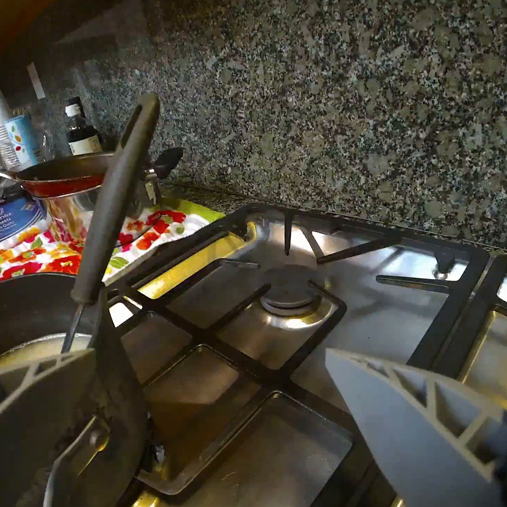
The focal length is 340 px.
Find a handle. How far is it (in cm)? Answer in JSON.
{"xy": [115, 194], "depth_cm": 18.2}
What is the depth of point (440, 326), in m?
0.239
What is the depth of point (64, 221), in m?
0.491
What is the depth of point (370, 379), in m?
0.081
